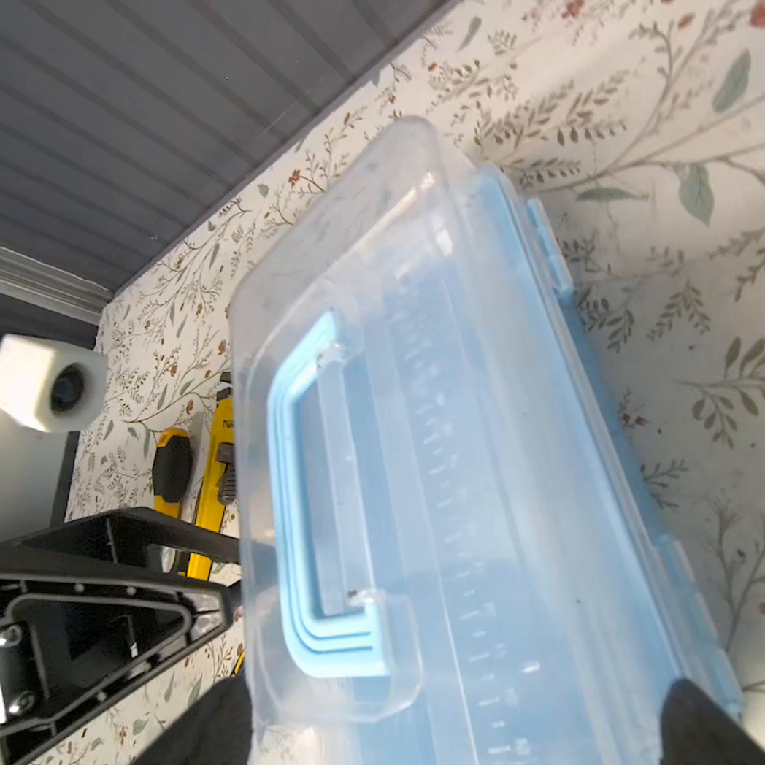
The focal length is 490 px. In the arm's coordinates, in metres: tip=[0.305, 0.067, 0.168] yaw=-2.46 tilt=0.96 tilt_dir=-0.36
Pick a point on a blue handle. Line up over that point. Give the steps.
Blue handle: at (331, 643)
Going straight down, the gripper lands at: (661, 646)
Offset right in the image ≈ -0.089 m
Offset up in the image ≈ 0.005 m
Image right, in the arm's axes = (cos(yaw), sin(yaw)) = (cos(-2.46), sin(-2.46)) = (-0.777, -0.630)
Image up, in the arm's axes = (-sin(yaw), cos(yaw)) = (0.630, -0.777)
Move = offset right · image right + offset up · image up = -0.089 · (-0.777, -0.630) + 0.005 · (0.630, -0.777) = (0.072, 0.052) m
New position = tip + move = (0.305, 0.067) + (0.072, 0.052) = (0.377, 0.119) m
Distance to move = √(0.072² + 0.052²) = 0.089 m
Lined up before the move (within 0.02 m)? 0.089 ≥ 0.02, so no
